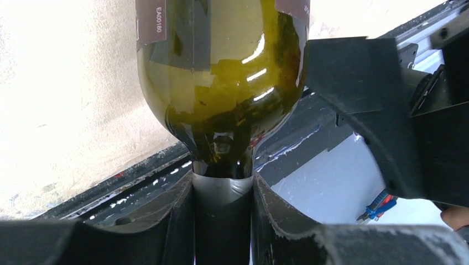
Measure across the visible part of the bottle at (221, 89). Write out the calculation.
Physical size ≈ 7.2 cm
Endpoints: (142, 89), (302, 89)
Apparent size = 302 − 142 = 160 px
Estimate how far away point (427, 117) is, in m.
0.134
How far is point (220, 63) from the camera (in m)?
0.088
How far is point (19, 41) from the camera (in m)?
0.134
